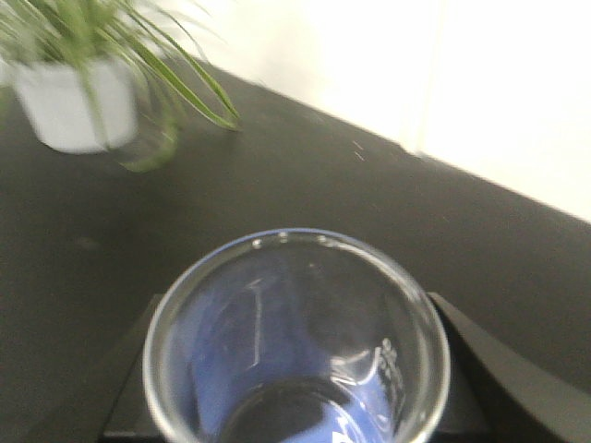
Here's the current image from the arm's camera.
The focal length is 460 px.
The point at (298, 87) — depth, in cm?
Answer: Somewhere near 89.8 centimeters.
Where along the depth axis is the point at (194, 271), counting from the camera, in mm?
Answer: 109 millimeters, roughly.
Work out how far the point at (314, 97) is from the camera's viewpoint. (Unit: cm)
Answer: Its depth is about 87.2 centimeters.
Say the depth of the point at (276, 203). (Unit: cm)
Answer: Maybe 60.9 centimeters.
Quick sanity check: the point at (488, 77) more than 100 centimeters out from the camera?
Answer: No
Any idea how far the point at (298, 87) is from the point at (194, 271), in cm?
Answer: Best guess: 82.9 centimeters.
